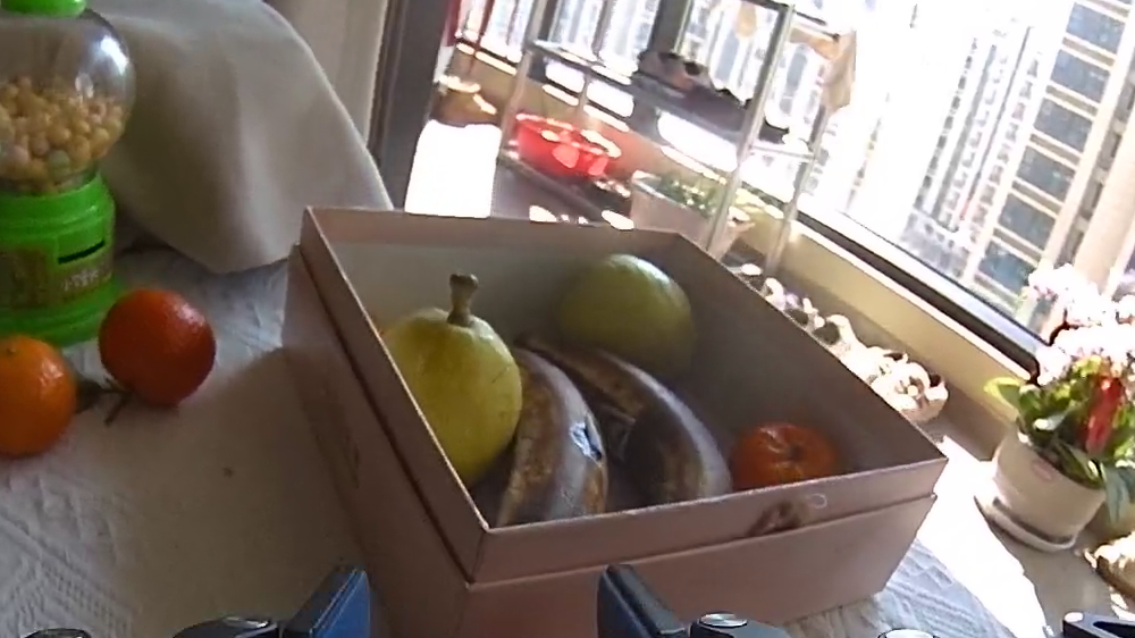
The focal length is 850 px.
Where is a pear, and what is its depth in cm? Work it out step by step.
Position in the image: (453, 377)
Edge pixels: (428, 309), (503, 449)
Apparent size = √((503 - 428)² + (449 - 309)²) = 159 px
Real size ≈ 5.4 cm
Depth = focal length · real size / apparent size = 850 · 5.4 / 159 = 28.9 cm
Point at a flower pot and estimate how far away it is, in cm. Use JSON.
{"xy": [1054, 493], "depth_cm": 134.0}
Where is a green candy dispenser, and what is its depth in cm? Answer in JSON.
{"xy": [39, 173], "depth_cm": 29.9}
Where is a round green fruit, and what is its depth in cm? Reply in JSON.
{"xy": [629, 315], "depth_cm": 37.7}
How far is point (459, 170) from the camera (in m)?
2.537
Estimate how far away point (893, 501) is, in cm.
27.3
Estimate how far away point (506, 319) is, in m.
0.404
